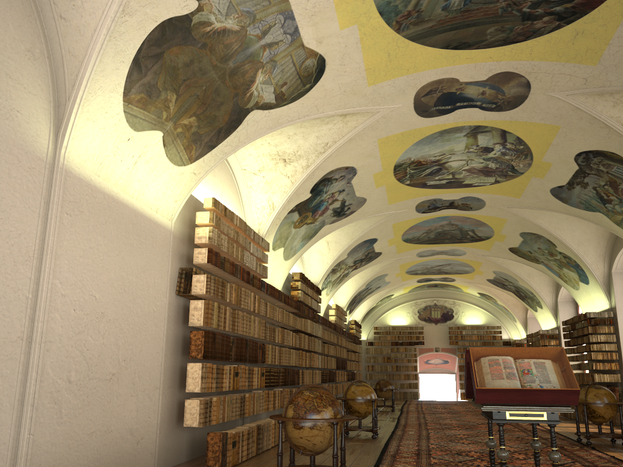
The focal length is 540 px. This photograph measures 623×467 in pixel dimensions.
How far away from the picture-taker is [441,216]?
67.9 ft

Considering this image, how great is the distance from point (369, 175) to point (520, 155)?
408cm

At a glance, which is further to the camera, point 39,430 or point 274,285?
point 274,285

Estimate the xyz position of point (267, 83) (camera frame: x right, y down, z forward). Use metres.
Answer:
(-0.75, -2.59, 9.40)

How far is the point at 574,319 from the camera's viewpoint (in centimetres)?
2073

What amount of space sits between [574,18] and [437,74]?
8.64 ft

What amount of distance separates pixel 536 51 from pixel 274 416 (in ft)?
26.2

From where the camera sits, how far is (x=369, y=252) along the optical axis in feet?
76.9

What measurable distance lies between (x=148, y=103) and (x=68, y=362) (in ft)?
12.0

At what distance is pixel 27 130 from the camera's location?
6182mm

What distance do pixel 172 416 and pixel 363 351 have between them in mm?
29430

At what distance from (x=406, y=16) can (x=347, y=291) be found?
20.8 metres

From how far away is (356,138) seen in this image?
1288 centimetres

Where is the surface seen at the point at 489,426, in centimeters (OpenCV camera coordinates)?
(269, 291, 810)

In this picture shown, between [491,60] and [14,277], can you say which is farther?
[491,60]

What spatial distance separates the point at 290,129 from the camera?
1203 centimetres

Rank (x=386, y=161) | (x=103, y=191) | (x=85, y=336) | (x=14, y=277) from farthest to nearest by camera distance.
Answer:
(x=386, y=161)
(x=103, y=191)
(x=85, y=336)
(x=14, y=277)

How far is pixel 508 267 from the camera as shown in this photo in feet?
87.4

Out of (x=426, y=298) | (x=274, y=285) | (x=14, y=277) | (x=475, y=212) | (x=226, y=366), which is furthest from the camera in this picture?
(x=426, y=298)

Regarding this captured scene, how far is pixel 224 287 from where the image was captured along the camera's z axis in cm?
1044

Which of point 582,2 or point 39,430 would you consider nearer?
point 39,430

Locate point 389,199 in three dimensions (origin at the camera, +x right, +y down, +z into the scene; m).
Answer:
(2.58, -1.13, 17.80)

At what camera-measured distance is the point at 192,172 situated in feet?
31.5
